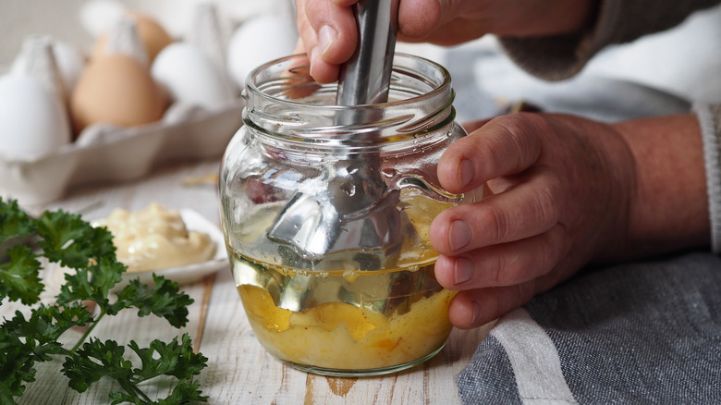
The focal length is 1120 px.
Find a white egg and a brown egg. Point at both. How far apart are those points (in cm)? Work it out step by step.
White egg: at (190, 77), depth ≈ 62.5 cm
Brown egg: at (116, 93), depth ≈ 59.6 cm
Offset in the image plane ≈ 3.7 cm
Depth offset = 62.5 − 59.6 = 2.9 cm
Straight-line distance = √(offset in the image plane² + depth offset²) = √(3.7² + 2.9²) = 4.7 cm
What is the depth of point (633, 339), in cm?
41.2
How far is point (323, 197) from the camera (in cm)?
37.7
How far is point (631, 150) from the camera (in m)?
0.49
